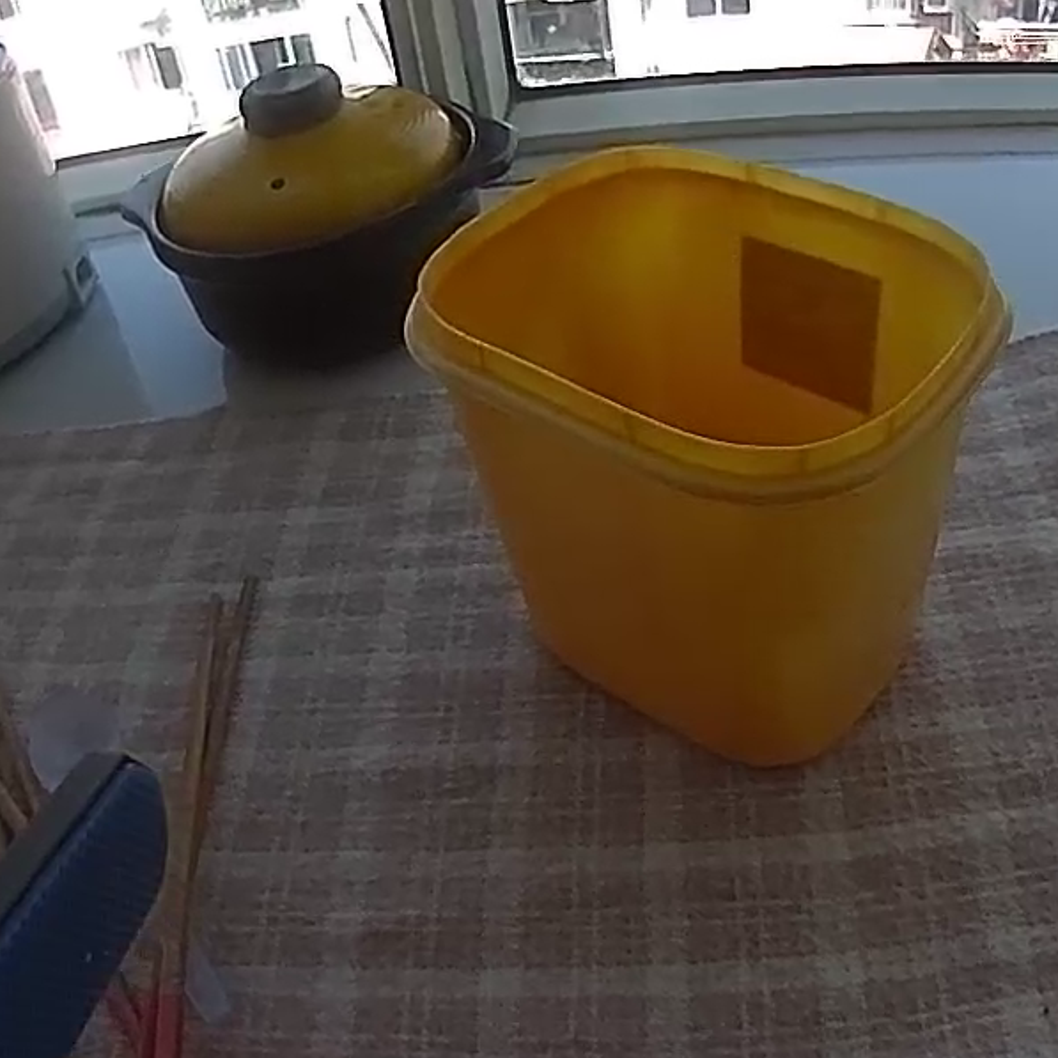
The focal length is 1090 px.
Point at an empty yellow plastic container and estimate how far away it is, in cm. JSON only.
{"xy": [706, 456], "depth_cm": 22.4}
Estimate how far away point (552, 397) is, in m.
0.245
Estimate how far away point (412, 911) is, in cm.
29.6
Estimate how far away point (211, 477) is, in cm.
44.9
